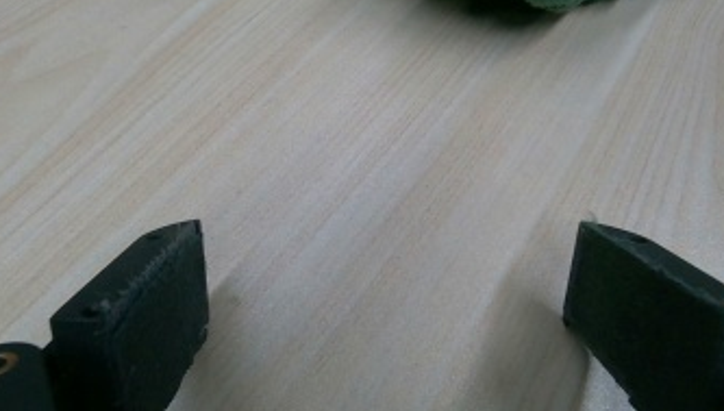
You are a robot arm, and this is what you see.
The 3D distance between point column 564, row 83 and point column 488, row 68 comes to 2.2 centimeters.
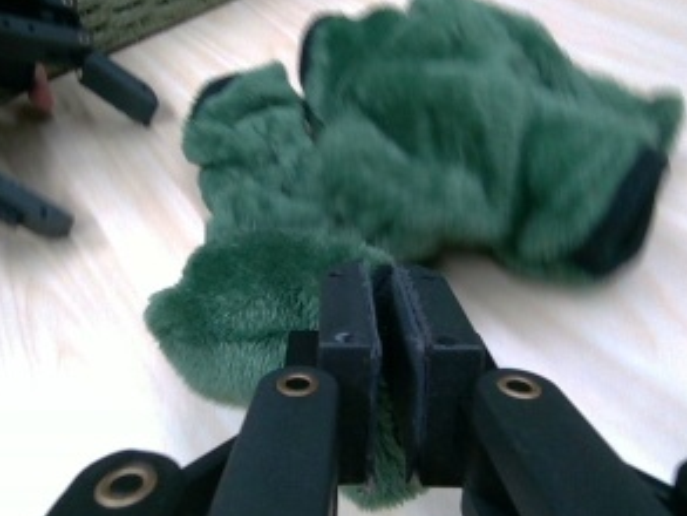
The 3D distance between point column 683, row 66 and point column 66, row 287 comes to 31.5 centimeters.
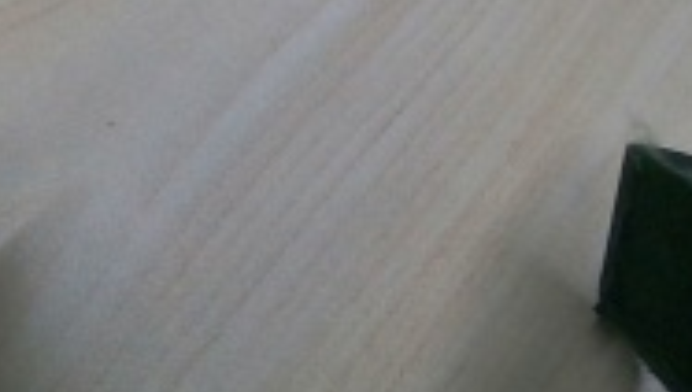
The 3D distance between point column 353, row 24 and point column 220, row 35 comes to 2.0 centimeters.
